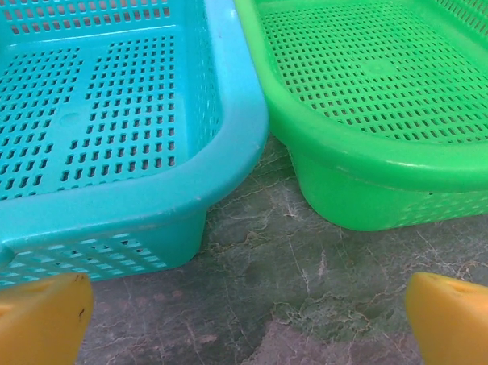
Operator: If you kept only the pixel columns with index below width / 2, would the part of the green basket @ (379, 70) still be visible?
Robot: no
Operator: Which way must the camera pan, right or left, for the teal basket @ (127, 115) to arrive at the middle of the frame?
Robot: left
